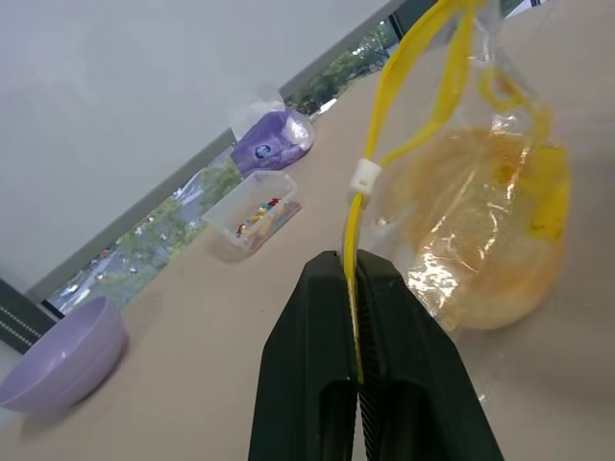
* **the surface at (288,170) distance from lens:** 0.535 m
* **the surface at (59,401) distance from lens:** 0.331 m
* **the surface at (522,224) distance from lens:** 0.149 m
